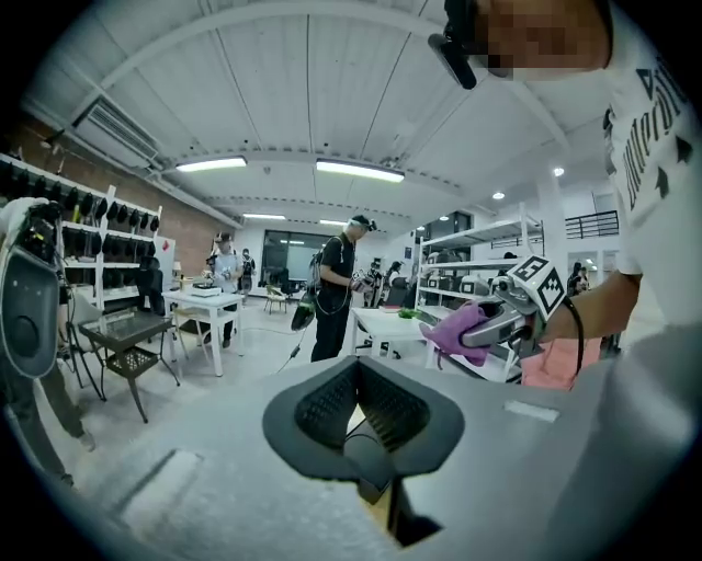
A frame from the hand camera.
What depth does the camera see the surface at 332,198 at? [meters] 3.90 m.
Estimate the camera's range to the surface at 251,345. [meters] 2.13 m.
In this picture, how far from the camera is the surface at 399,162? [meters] 2.29 m.
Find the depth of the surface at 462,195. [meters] 2.72 m.
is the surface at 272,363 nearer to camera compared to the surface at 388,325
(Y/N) N.
